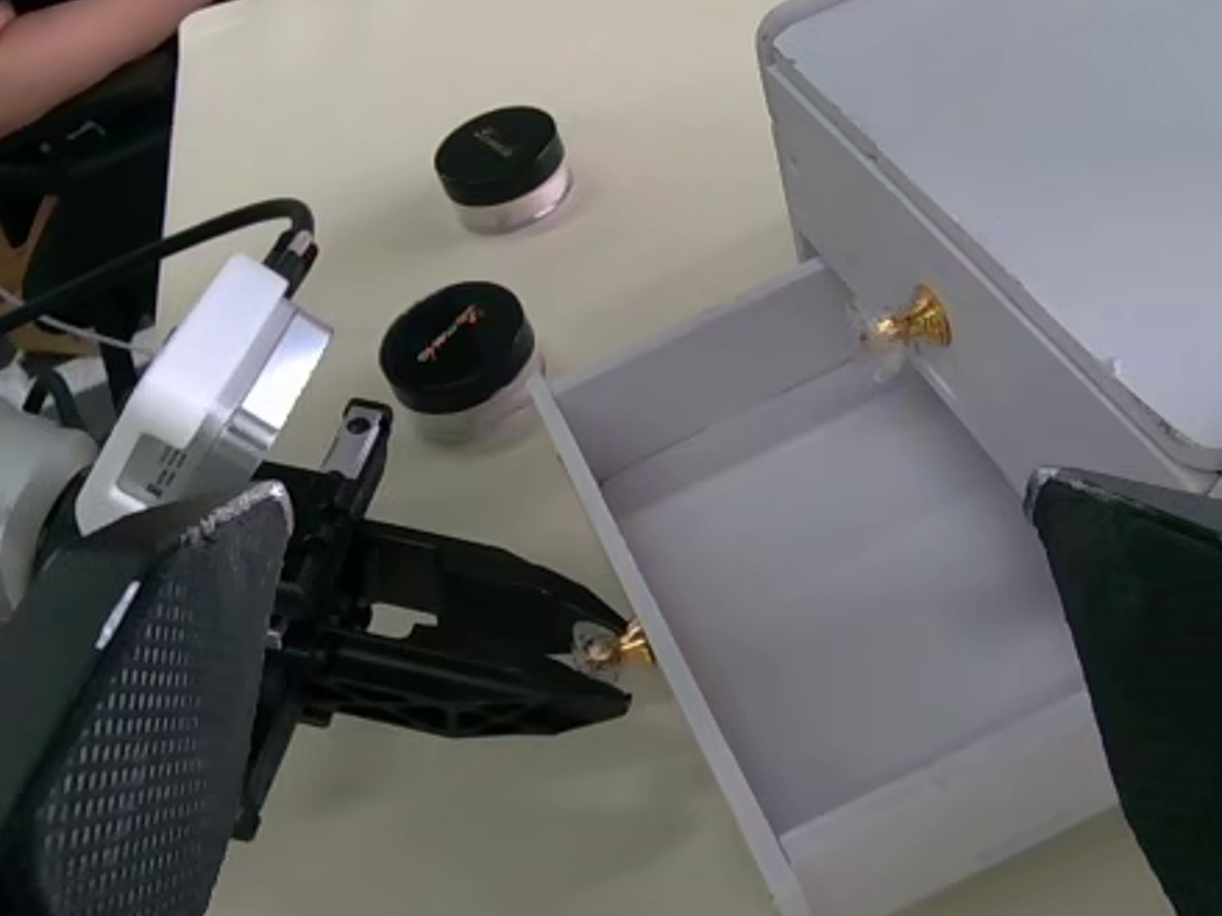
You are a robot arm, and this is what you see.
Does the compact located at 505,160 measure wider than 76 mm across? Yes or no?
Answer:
No.
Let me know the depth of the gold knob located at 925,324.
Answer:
Approx. 22.6 cm.
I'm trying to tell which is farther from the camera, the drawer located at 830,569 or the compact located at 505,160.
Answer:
The compact.
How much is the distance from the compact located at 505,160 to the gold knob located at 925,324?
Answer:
Approx. 23.9 cm.
